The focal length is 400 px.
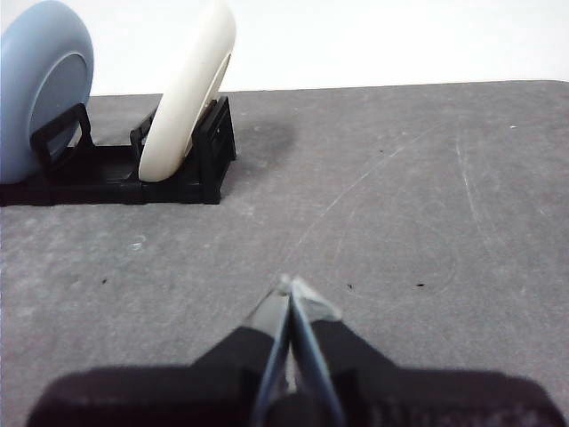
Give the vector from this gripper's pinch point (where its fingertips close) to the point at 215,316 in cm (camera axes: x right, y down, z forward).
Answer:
(-5.4, 4.8, 15.3)

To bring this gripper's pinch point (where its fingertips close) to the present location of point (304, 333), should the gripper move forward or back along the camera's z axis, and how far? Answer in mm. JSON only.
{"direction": "back", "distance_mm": 36}

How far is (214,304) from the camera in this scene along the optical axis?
11.64 inches

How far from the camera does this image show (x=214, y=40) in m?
0.337

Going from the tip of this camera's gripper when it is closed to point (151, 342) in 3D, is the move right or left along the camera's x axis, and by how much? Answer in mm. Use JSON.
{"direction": "left", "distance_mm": 94}

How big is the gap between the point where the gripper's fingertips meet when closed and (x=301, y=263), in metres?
0.197

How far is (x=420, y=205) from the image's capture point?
0.391 meters

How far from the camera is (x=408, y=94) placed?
0.677 metres

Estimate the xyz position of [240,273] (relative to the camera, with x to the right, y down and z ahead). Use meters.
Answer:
(-0.041, 0.049, 0.323)

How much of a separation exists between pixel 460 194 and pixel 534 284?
13.1 centimetres

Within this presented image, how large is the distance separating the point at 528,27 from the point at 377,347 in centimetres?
65.7

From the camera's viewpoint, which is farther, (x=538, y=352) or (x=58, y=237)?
(x=58, y=237)

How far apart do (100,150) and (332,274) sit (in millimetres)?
355

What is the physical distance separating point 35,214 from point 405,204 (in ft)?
1.234

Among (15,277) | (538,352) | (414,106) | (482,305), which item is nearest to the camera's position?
(538,352)

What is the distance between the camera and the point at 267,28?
27.20 inches

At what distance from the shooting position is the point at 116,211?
1.351ft

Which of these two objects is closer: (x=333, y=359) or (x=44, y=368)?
(x=333, y=359)

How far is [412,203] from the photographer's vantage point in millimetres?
395

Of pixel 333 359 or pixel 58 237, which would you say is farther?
pixel 58 237

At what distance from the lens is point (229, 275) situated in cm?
32.3

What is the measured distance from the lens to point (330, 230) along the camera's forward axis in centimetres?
36.6

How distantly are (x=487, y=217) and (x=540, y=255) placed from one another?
60mm

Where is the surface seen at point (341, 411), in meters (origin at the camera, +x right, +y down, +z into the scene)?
(0.008, 0.034, 0.068)

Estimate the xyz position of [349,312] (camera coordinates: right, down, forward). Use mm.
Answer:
(41, 71, 283)

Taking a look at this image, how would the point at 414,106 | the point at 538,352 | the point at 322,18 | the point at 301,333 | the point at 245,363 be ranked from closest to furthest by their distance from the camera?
the point at 245,363 < the point at 301,333 < the point at 538,352 < the point at 414,106 < the point at 322,18

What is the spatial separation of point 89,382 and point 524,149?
20.83 inches
